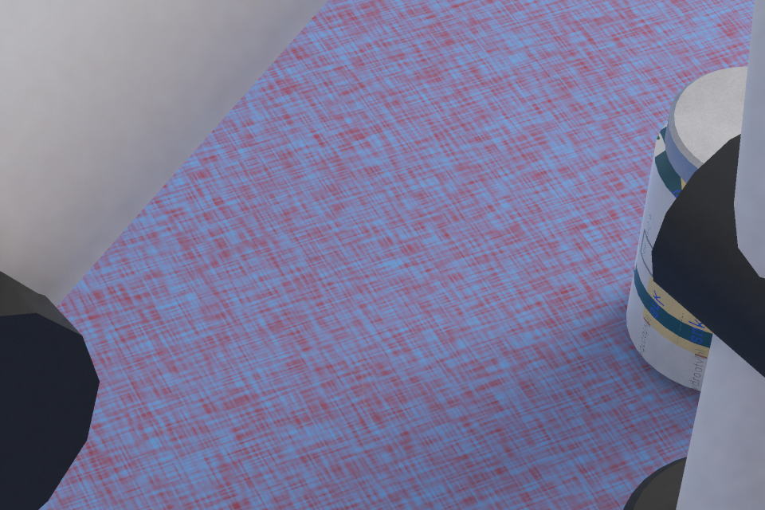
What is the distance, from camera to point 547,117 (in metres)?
1.125

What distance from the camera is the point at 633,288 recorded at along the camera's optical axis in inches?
39.78

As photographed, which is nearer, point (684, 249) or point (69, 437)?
point (69, 437)

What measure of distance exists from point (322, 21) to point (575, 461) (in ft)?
0.946

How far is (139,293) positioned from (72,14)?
559 millimetres

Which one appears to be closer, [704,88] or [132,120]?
[132,120]

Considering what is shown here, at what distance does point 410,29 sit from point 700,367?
0.257 metres

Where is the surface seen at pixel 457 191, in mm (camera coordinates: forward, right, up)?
(1087, 33, 28)

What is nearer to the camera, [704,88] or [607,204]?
[704,88]

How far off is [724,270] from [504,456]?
0.699 ft

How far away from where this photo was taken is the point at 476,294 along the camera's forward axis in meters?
1.043

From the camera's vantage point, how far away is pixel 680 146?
939 mm

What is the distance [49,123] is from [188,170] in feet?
2.000

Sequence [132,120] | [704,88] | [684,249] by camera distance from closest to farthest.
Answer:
[132,120]
[684,249]
[704,88]

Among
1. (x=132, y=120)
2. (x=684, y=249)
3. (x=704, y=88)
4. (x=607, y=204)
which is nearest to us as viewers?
(x=132, y=120)

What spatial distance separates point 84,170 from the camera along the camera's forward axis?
48.3 cm

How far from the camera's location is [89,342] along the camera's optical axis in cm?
101.3

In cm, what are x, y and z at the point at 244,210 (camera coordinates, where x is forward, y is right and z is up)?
(107.2, -6.0, 1.9)

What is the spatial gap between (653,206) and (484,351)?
0.102m

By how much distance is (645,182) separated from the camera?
1.097m

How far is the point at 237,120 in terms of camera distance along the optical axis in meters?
1.113

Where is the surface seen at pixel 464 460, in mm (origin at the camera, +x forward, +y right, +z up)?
(977, 33, -82)

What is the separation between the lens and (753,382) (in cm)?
81.6
